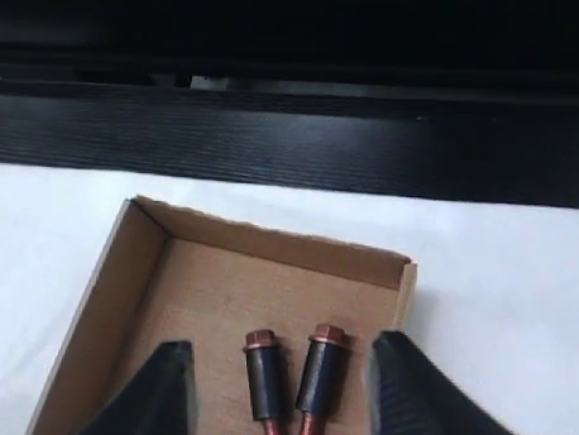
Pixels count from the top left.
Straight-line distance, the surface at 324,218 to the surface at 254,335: 7.8 centimetres.
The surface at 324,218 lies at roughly 34.4 centimetres from the camera.
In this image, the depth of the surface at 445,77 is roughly 37.2 centimetres.
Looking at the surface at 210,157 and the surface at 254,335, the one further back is the surface at 210,157.
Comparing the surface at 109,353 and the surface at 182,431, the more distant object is the surface at 109,353.
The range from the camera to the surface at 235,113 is 37.9 centimetres.
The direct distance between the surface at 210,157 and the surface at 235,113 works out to 3.3 centimetres.
